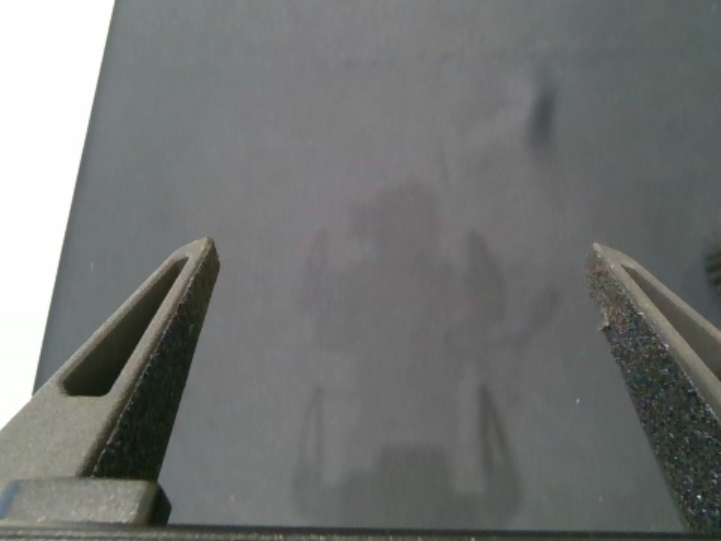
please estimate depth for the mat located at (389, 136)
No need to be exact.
About 362 mm.

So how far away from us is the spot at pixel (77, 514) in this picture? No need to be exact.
About 59 mm.

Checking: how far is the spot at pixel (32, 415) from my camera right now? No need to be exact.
About 72 mm.

